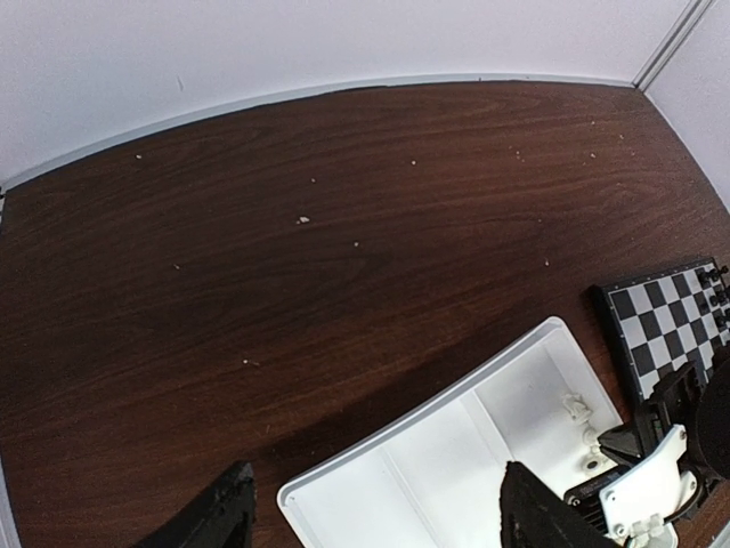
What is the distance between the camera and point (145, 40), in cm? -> 29.2 centimetres
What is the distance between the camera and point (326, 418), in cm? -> 28.7 centimetres
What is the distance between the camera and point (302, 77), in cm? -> 42.2 centimetres
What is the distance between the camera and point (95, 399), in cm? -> 25.9 centimetres
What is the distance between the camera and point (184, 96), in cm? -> 37.5 centimetres
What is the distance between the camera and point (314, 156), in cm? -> 38.6 centimetres
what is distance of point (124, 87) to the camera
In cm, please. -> 32.6 centimetres
